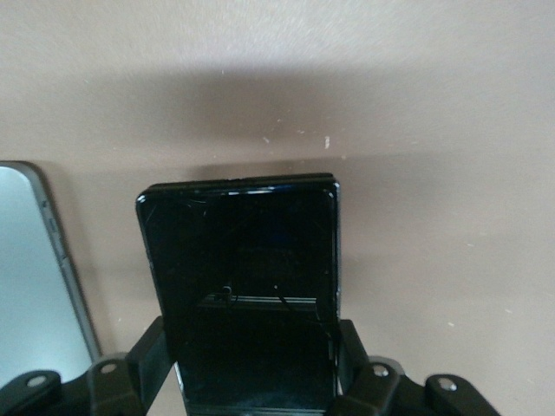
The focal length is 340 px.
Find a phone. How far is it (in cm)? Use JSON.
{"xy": [244, 250], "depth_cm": 12.3}
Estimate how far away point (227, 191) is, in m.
0.116
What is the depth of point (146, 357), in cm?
12.0
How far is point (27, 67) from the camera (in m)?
0.148
